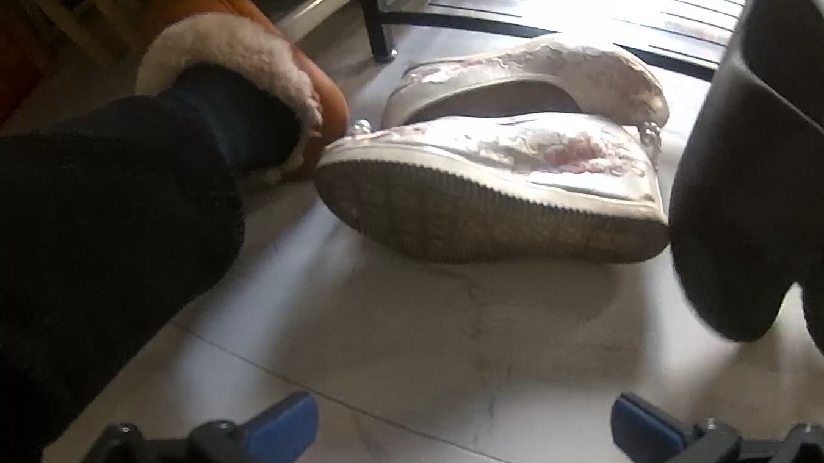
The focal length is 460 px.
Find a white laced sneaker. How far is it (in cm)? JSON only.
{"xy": [453, 188], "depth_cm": 25.8}
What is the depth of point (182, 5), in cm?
29.5
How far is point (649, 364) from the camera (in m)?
0.271
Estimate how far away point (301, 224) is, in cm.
34.4
